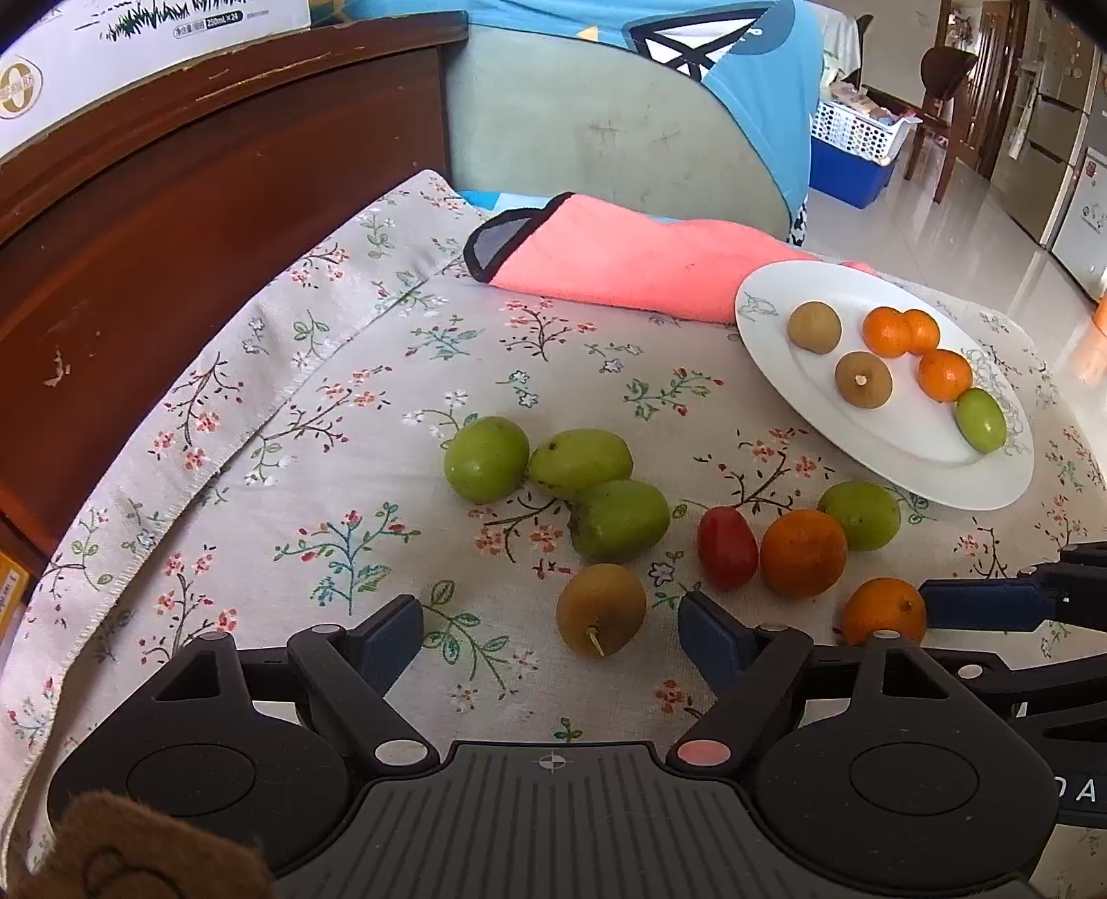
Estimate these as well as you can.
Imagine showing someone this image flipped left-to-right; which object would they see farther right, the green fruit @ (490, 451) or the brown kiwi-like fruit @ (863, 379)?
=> the green fruit
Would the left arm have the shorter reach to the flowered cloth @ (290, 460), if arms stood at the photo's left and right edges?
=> yes
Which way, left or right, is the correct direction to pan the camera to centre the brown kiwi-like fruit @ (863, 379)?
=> right
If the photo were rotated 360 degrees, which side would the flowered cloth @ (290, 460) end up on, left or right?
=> left
